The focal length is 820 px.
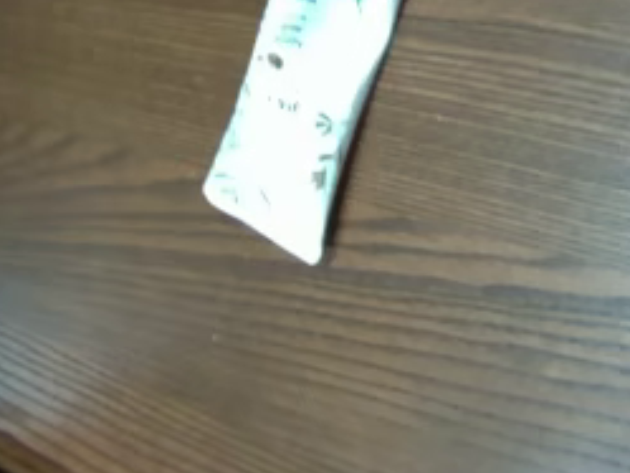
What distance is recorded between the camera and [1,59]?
0.53 meters

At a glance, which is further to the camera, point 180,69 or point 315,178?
point 180,69

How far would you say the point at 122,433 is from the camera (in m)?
0.46

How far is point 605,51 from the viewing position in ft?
1.03

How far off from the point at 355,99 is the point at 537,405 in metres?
0.15

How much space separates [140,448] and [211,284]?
9.9 cm

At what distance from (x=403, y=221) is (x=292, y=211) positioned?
0.168ft

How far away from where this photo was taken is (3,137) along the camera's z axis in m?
0.52

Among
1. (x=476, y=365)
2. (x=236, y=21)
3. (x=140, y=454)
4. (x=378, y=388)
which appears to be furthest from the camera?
(x=140, y=454)

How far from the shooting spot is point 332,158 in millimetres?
368

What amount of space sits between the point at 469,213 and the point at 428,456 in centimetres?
10.5

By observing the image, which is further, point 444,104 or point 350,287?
point 350,287

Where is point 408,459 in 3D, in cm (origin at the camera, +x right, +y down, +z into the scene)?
(4.1, 9.5, 36.4)

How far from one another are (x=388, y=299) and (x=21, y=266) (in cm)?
25.2

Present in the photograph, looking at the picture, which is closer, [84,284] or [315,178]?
[315,178]

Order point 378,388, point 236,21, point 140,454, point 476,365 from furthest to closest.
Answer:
1. point 140,454
2. point 236,21
3. point 378,388
4. point 476,365

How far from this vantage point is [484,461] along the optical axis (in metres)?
0.34

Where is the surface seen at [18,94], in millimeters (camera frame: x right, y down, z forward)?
(-184, -89, 517)

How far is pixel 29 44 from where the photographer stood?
51.4cm

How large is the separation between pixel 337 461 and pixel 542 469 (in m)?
0.10

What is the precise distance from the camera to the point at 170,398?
441mm

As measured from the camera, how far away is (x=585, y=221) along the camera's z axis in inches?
12.63

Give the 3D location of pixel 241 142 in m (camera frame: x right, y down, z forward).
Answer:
(-0.033, -0.044, 0.383)
